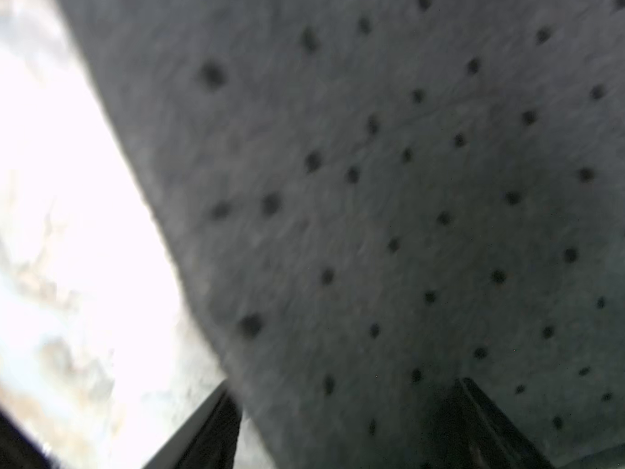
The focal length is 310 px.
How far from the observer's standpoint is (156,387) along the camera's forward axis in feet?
0.323

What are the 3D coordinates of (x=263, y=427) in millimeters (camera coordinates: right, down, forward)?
(-14, 53, 95)

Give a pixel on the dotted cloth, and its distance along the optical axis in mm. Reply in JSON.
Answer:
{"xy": [438, 163], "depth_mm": 88}

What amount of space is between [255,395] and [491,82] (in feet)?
0.365

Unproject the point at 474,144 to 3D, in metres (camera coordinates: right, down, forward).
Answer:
(0.049, -0.025, 0.088)

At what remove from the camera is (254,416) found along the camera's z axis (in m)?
0.094

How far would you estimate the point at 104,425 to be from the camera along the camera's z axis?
99mm

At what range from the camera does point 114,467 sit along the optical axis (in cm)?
10.1

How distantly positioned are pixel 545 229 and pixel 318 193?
0.072 meters

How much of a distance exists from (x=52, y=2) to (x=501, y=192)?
0.437 feet

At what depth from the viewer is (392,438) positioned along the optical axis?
0.091 metres

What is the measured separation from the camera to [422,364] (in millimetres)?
91

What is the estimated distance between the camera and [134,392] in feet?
0.321

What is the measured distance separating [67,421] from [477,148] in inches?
5.60

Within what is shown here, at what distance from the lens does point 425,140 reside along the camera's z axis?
8.8cm
